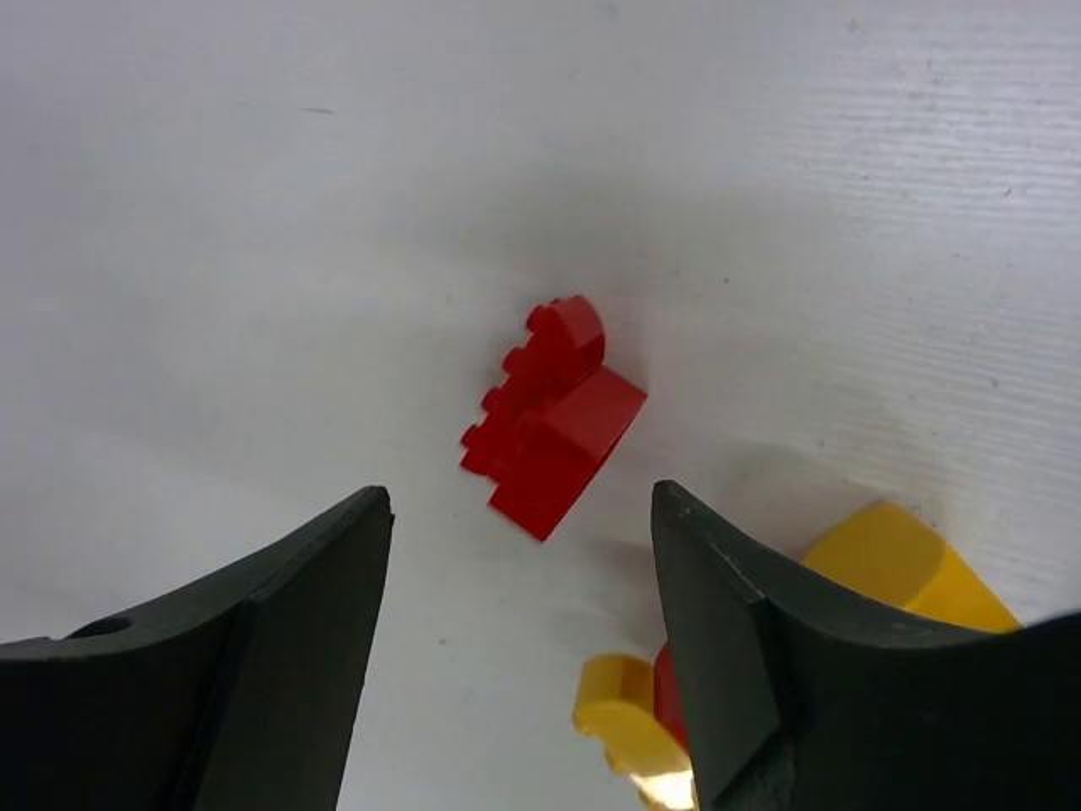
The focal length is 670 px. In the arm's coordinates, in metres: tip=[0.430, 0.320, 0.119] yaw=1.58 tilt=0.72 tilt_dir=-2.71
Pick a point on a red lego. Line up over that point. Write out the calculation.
Red lego: pixel (561, 413)
Going straight down, the gripper lands at: (560, 460)
Gap right in the image: about -0.003 m
Gap up in the image: about 0.011 m
Image right, in the arm's axes = (cos(yaw), sin(yaw)) = (cos(1.58), sin(1.58)) = (-0.009, 1.000)
Image up, in the arm's axes = (-sin(yaw), cos(yaw)) = (-1.000, -0.009)
Move = gap right * image right + gap up * image up = -0.003 * (-0.009, 1.000) + 0.011 * (-1.000, -0.009) = (-0.011, -0.003) m
New position = tip + move = (0.430, 0.320) + (-0.011, -0.003) = (0.419, 0.317) m
Distance to move = sqrt((-0.011)^2 + (-0.003)^2) = 0.011 m
Already lined up (within 0.02 m)? 0.011 < 0.02, so yes
